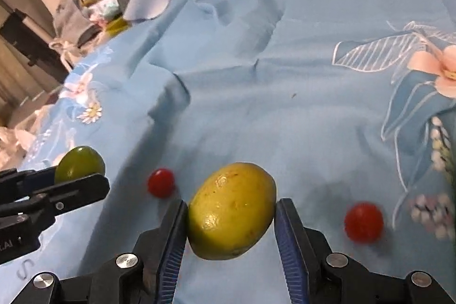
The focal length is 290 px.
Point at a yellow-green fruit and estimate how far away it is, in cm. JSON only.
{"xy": [232, 209], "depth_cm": 10.7}
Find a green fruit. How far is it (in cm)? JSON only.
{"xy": [81, 162], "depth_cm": 17.1}
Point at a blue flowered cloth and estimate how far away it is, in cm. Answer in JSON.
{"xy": [316, 59], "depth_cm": 27.9}
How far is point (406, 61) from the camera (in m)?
0.229
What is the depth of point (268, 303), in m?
0.172
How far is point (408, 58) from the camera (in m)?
0.228
